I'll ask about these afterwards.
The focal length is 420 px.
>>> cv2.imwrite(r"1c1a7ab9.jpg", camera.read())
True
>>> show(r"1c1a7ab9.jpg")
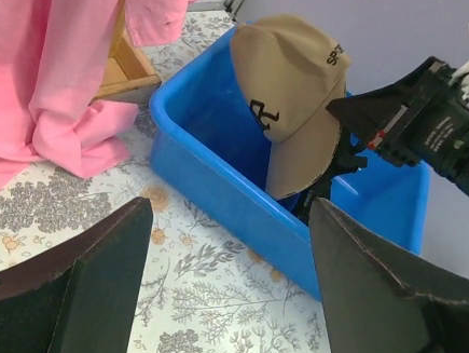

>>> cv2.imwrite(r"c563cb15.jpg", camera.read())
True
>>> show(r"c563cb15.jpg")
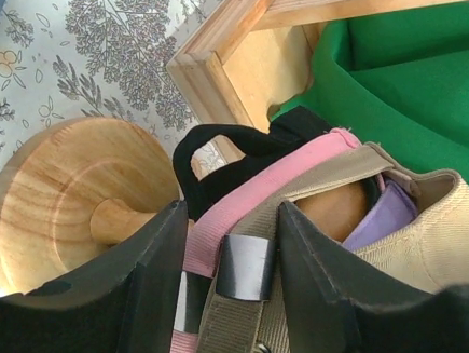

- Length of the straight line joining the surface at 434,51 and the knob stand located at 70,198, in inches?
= 14.4
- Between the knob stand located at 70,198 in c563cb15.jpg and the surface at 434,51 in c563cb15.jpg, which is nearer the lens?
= knob stand located at 70,198 in c563cb15.jpg
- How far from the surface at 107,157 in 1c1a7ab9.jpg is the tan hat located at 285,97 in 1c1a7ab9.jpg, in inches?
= 9.6
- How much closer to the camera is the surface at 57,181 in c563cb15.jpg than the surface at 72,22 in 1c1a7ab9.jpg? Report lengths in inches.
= 3.6
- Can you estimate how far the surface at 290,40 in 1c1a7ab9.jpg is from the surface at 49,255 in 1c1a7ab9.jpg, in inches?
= 16.6
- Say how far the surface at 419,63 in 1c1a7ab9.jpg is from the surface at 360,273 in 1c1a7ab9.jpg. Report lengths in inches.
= 27.6
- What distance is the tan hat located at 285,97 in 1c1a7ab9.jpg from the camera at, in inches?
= 19.0
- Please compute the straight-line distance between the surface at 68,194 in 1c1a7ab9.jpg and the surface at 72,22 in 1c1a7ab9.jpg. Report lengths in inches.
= 8.5
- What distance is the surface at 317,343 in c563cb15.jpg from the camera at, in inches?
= 3.1
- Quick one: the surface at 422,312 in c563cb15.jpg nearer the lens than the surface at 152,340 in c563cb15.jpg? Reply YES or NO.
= YES
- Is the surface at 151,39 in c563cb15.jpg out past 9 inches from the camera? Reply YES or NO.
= YES
